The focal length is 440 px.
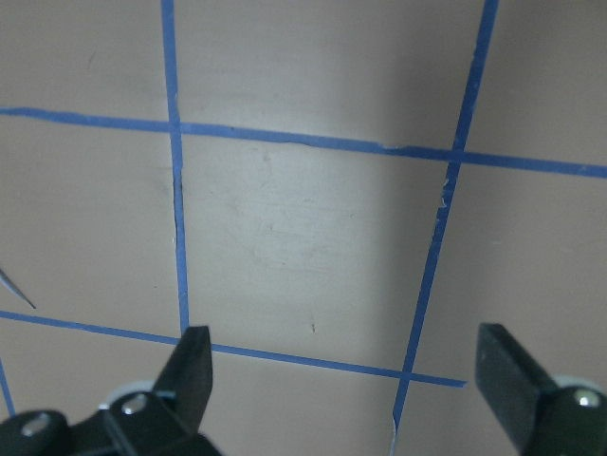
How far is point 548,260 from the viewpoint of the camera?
39.1cm

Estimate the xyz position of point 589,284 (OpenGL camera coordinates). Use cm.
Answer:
(24.9, -5.2, -39.6)

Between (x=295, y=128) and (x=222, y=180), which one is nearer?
(x=295, y=128)

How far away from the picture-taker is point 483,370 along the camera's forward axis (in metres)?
0.139

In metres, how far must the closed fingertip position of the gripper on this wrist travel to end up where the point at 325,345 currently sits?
0.309

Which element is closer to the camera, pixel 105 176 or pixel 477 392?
pixel 105 176

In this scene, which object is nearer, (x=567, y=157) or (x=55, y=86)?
(x=567, y=157)

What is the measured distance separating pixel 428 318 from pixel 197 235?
236mm

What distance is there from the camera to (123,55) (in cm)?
36.3

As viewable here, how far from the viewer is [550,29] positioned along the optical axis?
0.319 meters

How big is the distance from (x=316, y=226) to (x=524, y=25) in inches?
8.85

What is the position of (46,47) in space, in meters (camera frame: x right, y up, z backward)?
(-0.220, 0.149, -0.368)

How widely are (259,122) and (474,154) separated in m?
0.179

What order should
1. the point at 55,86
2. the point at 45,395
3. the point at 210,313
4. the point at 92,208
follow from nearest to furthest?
the point at 55,86 → the point at 92,208 → the point at 210,313 → the point at 45,395

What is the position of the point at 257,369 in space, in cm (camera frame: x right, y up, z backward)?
(-5.8, -15.5, -48.2)

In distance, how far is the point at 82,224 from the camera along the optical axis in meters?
0.434

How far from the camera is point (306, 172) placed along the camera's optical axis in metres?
0.384

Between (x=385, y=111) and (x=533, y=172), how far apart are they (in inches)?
5.16

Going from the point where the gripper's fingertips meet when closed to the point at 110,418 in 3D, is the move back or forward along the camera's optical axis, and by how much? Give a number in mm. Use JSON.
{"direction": "back", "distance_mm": 66}

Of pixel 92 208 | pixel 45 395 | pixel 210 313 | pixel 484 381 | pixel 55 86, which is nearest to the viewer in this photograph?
pixel 484 381

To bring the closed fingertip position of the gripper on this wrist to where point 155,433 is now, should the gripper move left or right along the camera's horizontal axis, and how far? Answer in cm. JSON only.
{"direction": "left", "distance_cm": 4.2}

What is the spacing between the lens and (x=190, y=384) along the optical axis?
0.120 m

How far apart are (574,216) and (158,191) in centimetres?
36.4

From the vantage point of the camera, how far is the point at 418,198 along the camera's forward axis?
382mm

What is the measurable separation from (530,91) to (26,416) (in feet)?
1.191

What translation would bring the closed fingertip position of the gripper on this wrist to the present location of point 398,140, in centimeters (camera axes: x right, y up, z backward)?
(6.0, 10.9, -20.5)

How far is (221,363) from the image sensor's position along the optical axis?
48.5 cm
